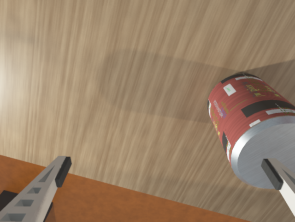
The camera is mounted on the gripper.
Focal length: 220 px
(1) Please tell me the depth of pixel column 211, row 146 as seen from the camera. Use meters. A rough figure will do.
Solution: 0.31 m
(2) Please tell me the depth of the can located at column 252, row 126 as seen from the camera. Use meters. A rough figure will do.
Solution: 0.17 m
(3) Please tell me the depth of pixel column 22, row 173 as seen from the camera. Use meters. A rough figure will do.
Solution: 1.61 m
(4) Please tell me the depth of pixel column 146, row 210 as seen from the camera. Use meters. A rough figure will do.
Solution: 1.73 m
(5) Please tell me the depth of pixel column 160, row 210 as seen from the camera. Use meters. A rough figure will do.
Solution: 1.72 m
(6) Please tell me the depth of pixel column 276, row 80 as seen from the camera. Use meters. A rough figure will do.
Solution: 0.26 m
